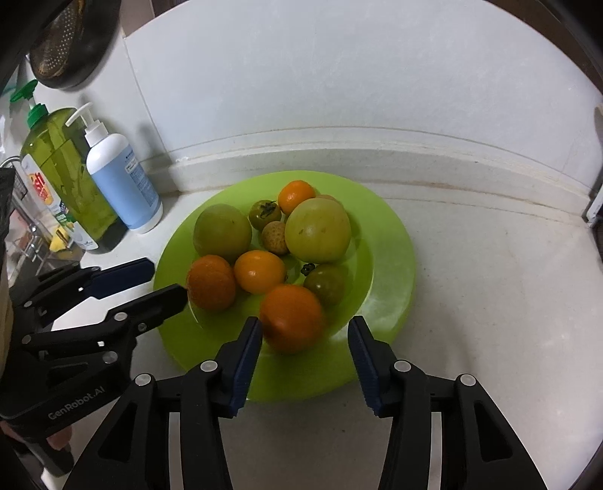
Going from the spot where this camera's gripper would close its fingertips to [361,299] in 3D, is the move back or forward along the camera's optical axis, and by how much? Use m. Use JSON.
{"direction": "forward", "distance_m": 0.029}

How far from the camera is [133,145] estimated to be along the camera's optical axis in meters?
0.238

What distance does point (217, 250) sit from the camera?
173 millimetres

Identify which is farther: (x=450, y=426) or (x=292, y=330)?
(x=292, y=330)

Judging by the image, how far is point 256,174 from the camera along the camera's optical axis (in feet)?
0.861

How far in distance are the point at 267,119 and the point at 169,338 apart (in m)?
0.231

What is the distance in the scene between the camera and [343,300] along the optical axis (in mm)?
162

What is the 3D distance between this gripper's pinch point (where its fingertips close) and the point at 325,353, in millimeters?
26

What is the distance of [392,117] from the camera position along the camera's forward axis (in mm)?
198

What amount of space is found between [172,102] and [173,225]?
0.504ft

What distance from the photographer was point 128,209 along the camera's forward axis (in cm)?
21.5

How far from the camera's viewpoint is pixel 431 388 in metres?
0.066

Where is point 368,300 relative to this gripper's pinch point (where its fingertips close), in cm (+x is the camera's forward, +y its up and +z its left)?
(2.6, 0.7, -4.3)

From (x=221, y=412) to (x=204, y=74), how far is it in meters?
0.279

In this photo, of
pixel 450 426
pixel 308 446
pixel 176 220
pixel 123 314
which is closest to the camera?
pixel 450 426

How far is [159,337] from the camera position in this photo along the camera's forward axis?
0.167m

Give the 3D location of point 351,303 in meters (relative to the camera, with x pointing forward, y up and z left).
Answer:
(0.159, -0.031, -0.033)

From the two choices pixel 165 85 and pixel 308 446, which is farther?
pixel 165 85

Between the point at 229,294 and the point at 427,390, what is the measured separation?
13.5 cm

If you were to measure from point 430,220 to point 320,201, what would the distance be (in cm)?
12.4

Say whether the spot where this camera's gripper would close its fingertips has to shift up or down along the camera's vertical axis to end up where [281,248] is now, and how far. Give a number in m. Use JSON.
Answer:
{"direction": "up", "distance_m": 0.045}

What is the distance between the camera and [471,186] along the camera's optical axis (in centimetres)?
22.6

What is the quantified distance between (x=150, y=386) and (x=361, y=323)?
0.096 metres

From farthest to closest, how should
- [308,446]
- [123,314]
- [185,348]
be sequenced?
[185,348] > [308,446] > [123,314]

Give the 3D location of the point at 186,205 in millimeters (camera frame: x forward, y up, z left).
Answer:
(273, 71, 156)

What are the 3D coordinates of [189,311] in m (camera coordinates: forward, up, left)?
(0.166, -0.042, 0.092)

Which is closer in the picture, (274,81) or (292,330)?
(292,330)
